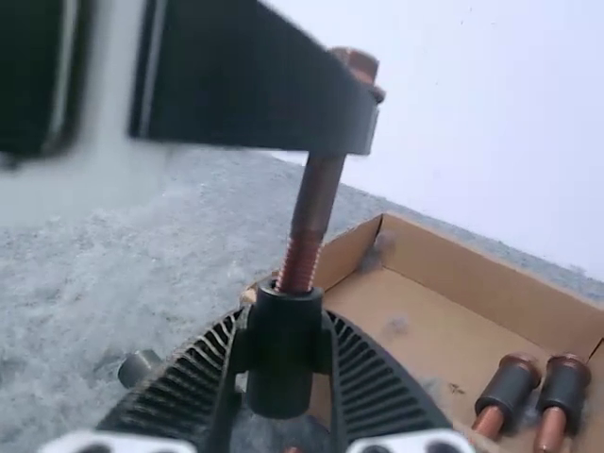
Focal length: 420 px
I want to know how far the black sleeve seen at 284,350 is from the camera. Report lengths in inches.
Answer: 4.5
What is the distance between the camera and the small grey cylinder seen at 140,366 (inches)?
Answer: 7.1
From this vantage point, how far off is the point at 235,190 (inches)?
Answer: 15.6
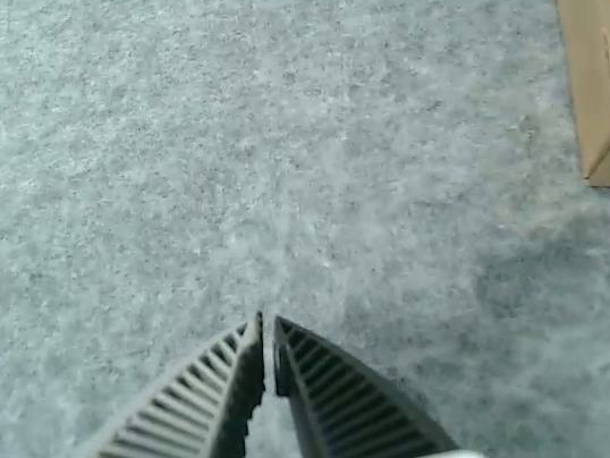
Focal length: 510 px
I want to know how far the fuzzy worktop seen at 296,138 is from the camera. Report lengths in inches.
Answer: 7.1
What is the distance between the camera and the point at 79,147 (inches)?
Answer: 7.6
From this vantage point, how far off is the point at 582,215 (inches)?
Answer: 6.4
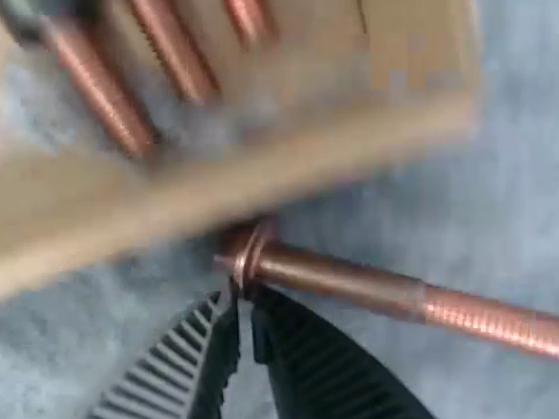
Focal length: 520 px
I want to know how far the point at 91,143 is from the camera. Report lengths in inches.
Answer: 5.0
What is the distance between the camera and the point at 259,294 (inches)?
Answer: 4.8
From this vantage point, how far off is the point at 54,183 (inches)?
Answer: 5.0
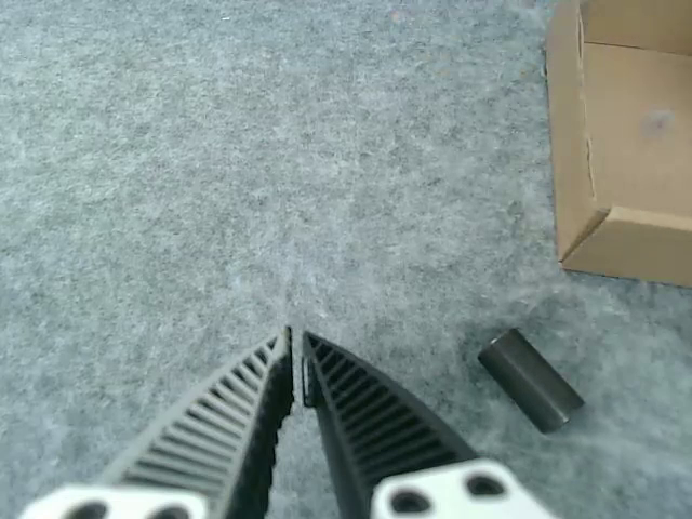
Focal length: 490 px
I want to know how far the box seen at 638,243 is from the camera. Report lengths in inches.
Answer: 7.6
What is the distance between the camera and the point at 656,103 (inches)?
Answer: 10.4
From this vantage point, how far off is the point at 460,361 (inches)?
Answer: 8.1
